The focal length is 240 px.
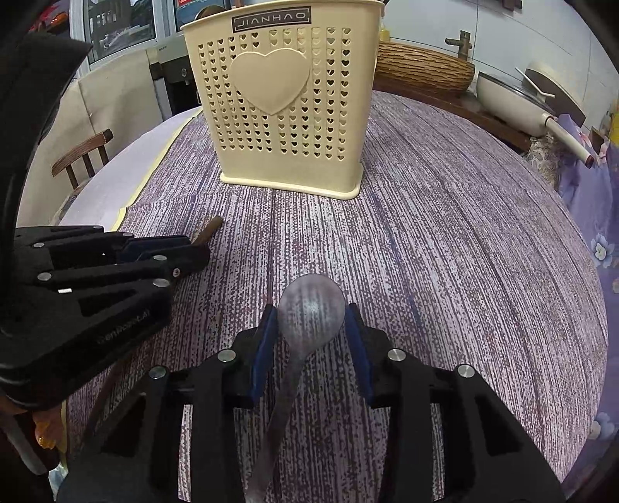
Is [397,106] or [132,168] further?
[397,106]

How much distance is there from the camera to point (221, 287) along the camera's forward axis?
0.141 meters

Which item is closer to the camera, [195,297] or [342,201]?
[195,297]

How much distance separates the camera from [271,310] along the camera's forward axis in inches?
4.47

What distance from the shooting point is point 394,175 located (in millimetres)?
217

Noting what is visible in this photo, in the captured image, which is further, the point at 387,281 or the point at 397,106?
the point at 397,106

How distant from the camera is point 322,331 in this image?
0.115m

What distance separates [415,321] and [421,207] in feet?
0.345

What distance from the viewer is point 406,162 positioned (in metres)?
0.231

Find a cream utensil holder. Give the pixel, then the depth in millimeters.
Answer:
[286,116], 148 millimeters

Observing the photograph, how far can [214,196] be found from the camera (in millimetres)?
198

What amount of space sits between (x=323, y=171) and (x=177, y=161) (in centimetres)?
19.6

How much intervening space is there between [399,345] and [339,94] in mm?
153

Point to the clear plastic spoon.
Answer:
(312, 312)

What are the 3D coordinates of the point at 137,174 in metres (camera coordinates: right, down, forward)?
(-0.228, -0.099, 0.241)

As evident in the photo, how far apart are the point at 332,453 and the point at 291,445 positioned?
0.065ft

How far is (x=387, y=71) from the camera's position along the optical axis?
21.99 inches

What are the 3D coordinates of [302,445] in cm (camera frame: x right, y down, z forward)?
(-0.4, 9.1, 8.4)

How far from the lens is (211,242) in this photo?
0.164 metres
